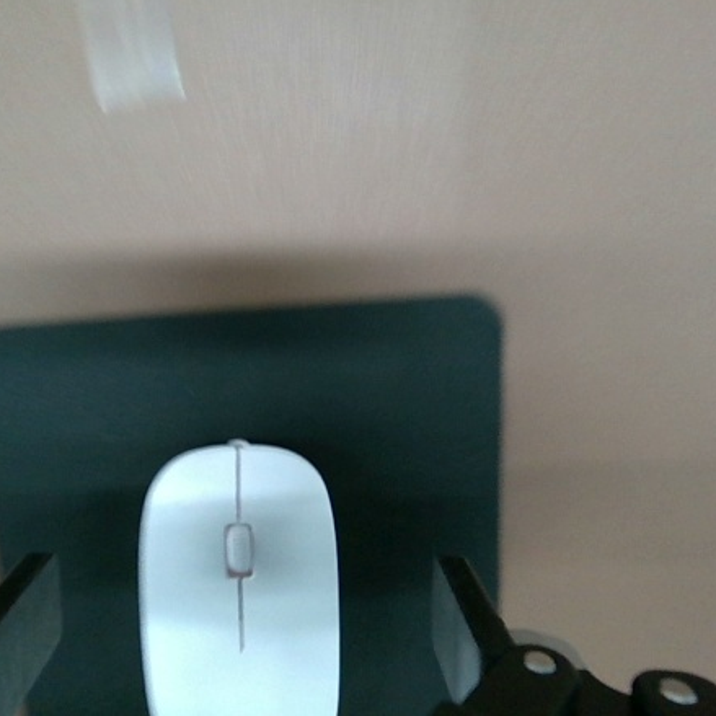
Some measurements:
(1) Exercise: find the lateral displacement from the fingertips to the mouse.
Solution: 4 millimetres to the left
(2) how far forward must the claw go to be level with the mouse
Solution: ~16 millimetres
